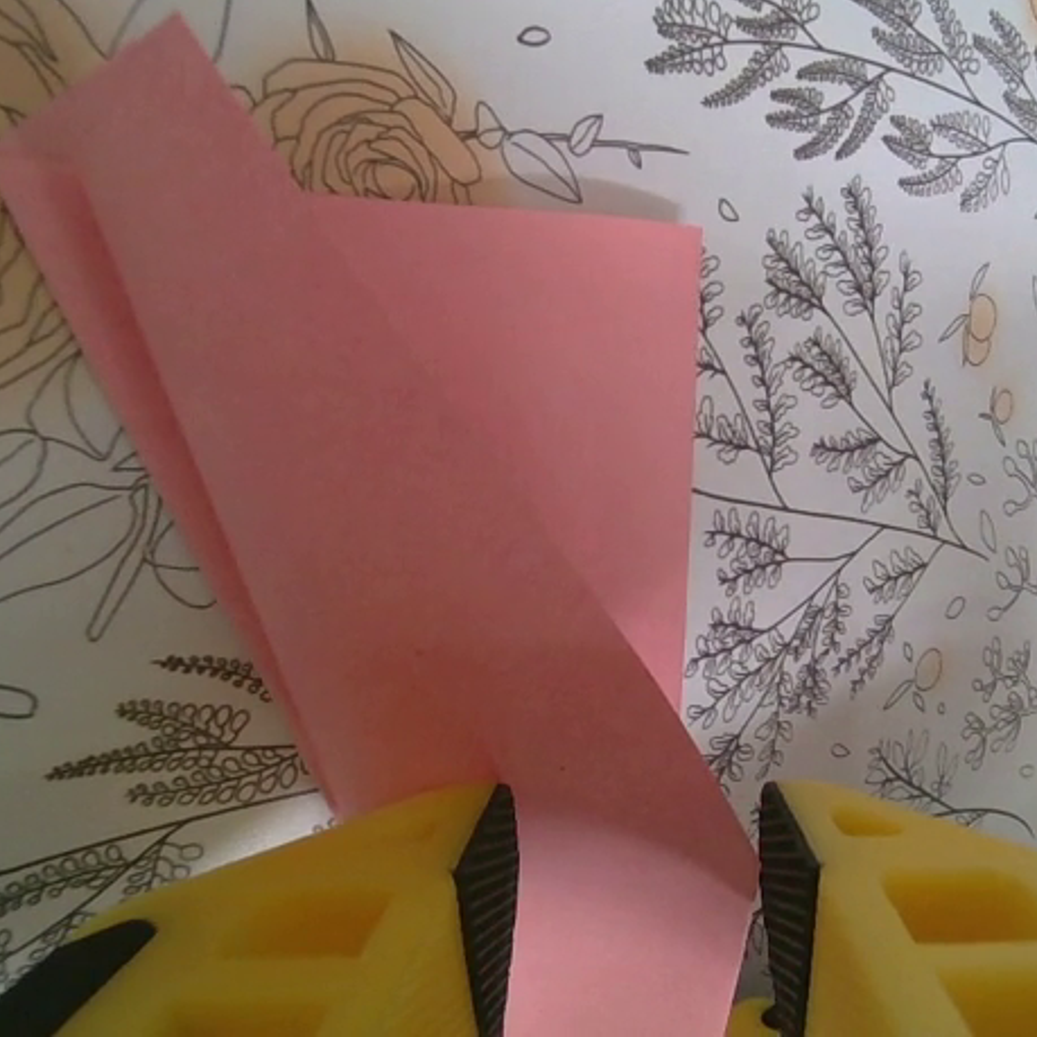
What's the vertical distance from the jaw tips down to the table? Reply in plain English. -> The tips are 2.8 cm up.
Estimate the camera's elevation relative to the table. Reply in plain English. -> The camera is at 9.5 cm.
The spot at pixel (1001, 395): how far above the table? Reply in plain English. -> It's 0.0 cm up.
